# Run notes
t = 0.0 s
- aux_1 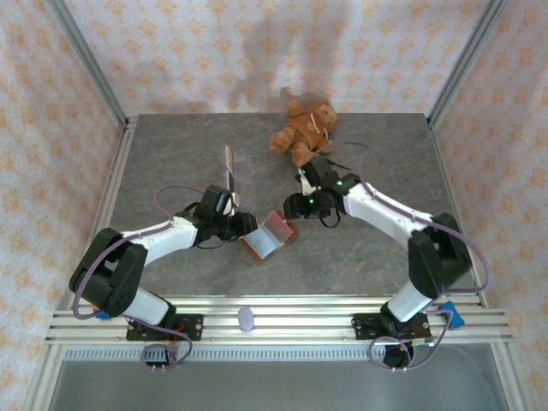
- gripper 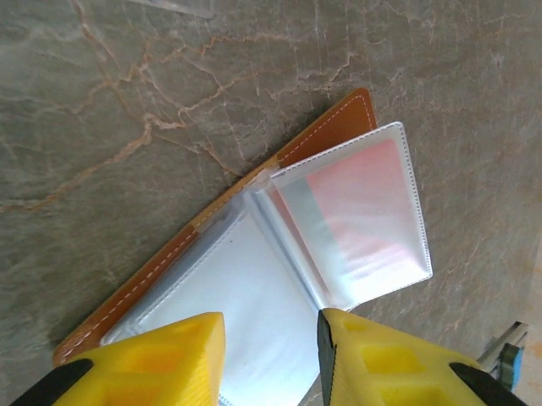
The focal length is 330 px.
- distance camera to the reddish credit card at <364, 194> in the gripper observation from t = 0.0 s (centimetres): 14
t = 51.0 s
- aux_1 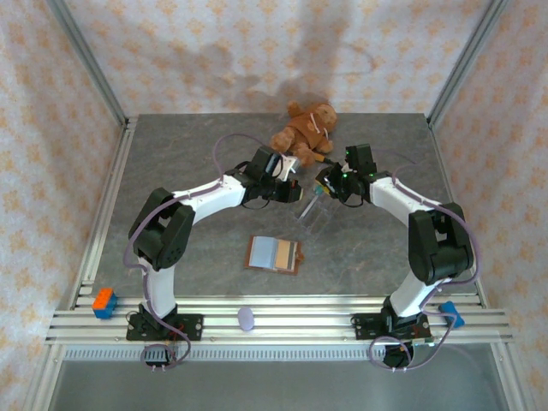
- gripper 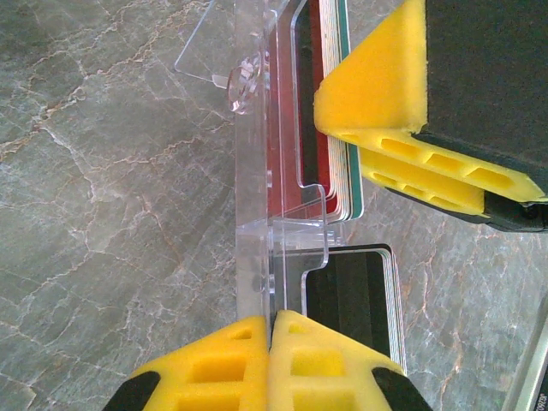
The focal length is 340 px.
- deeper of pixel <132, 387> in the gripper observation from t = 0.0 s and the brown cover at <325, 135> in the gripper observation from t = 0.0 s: brown cover at <325, 135> in the gripper observation from t = 0.0 s
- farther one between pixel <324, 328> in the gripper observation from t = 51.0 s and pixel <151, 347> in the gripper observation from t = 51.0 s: pixel <151, 347> in the gripper observation from t = 51.0 s
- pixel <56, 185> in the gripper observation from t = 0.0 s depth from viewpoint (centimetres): 9
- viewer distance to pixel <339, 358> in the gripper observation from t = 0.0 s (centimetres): 7
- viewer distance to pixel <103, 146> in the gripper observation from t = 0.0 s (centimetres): 10
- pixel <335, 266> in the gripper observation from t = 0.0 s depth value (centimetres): 16
